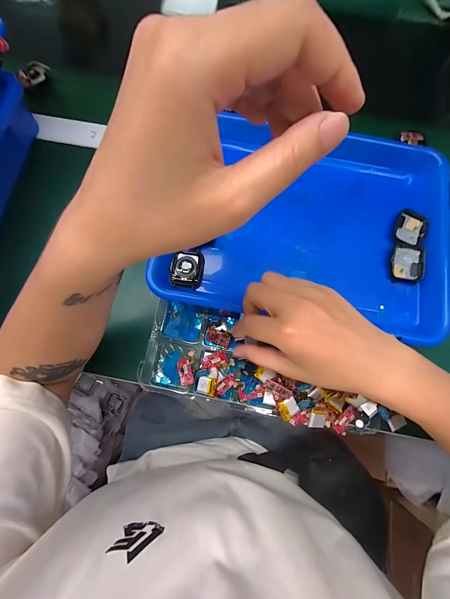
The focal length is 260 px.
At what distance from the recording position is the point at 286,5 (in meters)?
0.072

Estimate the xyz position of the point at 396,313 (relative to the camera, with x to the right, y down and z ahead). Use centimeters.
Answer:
(19.4, 1.6, 29.1)

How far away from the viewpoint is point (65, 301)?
13.9cm

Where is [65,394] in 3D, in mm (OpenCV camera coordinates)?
(-156, 93, 251)

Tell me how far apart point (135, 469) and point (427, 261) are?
0.466m

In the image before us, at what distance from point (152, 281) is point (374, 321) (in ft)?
0.823

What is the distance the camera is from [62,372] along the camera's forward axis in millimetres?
221

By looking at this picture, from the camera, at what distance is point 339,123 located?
0.330ft

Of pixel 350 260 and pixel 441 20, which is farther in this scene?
pixel 441 20

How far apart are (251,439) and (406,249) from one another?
13.93 inches

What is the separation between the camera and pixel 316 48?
0.274 feet

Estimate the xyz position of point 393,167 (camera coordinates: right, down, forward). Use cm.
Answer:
(21.6, -16.9, 32.8)

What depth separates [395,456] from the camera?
64.2 centimetres

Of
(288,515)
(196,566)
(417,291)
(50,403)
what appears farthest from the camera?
(417,291)

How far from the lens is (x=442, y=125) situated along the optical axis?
4.779 feet

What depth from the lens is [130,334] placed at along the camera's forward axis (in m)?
0.326

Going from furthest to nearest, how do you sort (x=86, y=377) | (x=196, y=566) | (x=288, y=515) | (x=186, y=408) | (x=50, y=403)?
1. (x=86, y=377)
2. (x=186, y=408)
3. (x=288, y=515)
4. (x=50, y=403)
5. (x=196, y=566)

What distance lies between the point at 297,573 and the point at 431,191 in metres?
0.404

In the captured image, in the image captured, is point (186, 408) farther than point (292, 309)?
Yes

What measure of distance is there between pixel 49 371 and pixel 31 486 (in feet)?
0.259

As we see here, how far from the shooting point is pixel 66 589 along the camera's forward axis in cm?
14.8

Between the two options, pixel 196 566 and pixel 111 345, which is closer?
pixel 196 566

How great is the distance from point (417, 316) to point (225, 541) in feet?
0.953
